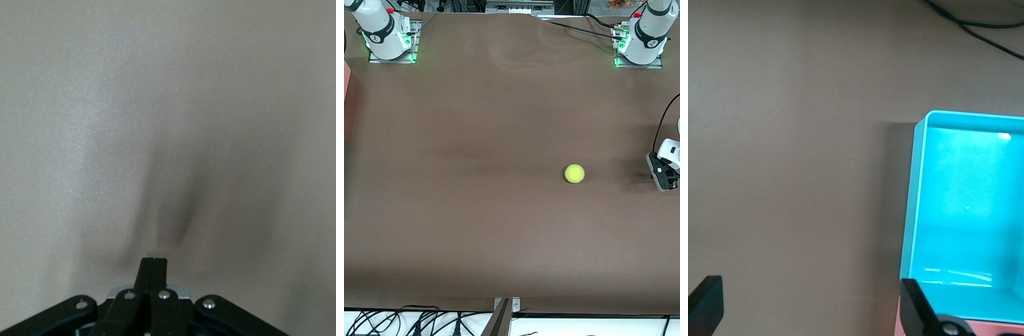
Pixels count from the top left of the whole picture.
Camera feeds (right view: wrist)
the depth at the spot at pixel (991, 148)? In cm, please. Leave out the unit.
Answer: 57.0
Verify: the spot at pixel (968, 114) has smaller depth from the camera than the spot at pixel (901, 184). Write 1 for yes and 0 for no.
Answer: 1
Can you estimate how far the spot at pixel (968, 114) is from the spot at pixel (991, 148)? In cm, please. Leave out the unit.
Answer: 14.1
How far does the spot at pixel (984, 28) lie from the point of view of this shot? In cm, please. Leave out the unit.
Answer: 55.5
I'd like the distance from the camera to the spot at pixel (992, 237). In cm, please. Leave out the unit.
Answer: 58.1
